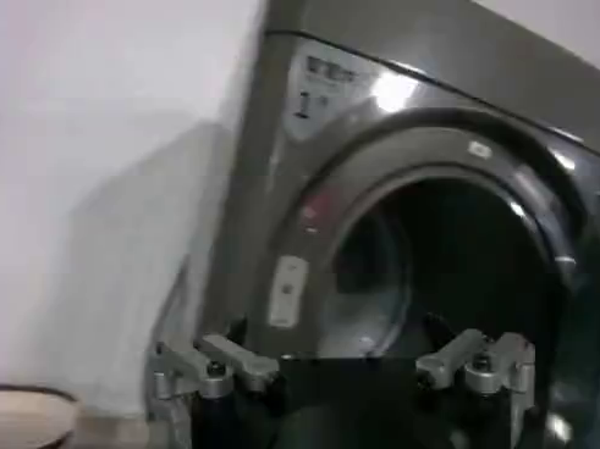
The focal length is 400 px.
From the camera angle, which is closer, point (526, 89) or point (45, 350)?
point (526, 89)

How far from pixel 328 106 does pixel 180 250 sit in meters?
0.672

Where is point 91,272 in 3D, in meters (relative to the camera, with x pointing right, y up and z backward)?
(-0.492, -0.114, -0.974)

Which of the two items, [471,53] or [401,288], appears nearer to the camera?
[471,53]

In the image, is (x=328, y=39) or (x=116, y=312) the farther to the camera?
(x=116, y=312)

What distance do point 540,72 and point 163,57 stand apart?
0.887 m

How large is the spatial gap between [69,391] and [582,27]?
2.287 meters

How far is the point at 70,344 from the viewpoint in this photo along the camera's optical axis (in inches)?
37.17

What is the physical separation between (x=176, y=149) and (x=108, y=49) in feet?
0.973

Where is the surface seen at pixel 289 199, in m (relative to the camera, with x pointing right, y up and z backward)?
(-0.012, 0.029, -0.473)

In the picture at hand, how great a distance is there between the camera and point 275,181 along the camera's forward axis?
1.532ft

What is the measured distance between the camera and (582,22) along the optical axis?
67.00 inches

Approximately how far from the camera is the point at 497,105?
1.947ft

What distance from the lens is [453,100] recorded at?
56.2 cm

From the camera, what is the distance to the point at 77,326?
95.3 cm

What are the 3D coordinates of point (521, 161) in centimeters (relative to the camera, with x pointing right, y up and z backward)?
(34.8, 9.9, -61.6)

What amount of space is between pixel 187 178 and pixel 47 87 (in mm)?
383

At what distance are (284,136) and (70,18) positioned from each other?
87.2 cm

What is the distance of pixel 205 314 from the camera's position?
45.3 cm

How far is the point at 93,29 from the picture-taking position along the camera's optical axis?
3.387ft

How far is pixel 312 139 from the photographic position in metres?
0.482
